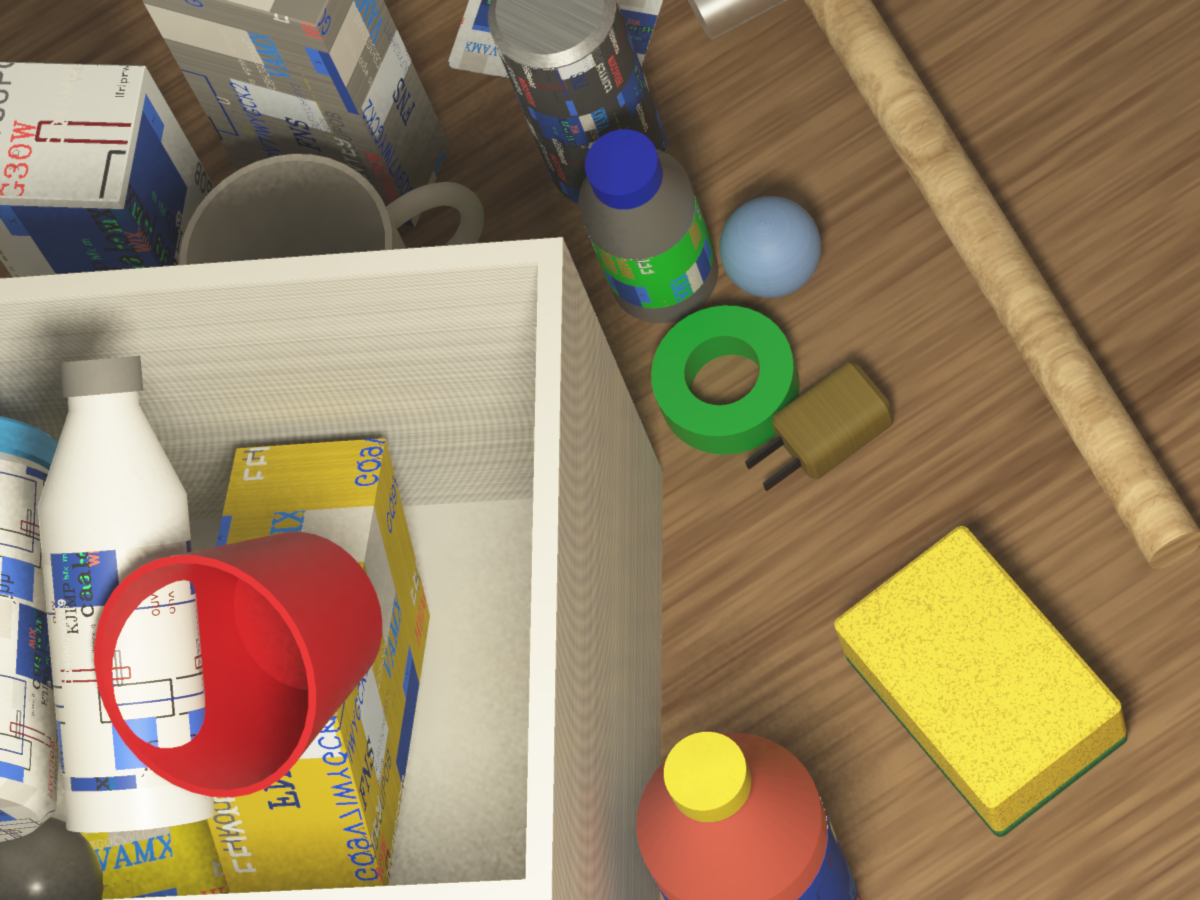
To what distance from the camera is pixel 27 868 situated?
169.0 cm

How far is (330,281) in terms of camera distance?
5.361ft

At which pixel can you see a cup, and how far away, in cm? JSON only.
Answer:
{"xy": [254, 655], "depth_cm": 163.6}

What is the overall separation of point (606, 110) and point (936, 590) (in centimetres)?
24.5

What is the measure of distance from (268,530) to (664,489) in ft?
0.618

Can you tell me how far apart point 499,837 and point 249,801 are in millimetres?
141

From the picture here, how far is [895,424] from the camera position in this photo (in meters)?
1.805

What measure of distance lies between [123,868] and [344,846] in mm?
120

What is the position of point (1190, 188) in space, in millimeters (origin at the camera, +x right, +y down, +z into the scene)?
(248, -110, 1824)

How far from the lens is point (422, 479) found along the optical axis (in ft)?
5.913

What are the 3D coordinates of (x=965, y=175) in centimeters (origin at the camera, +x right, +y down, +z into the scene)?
(15.3, -11.5, 181.9)

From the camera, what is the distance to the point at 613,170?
176.1 cm

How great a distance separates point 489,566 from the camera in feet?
5.937

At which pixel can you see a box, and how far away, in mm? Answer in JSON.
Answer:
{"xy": [91, 170], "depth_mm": 1777}

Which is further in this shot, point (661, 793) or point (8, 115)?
point (8, 115)

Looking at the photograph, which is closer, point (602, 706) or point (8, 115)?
point (602, 706)

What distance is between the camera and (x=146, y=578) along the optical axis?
156.6 centimetres

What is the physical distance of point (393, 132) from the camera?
1.832 meters
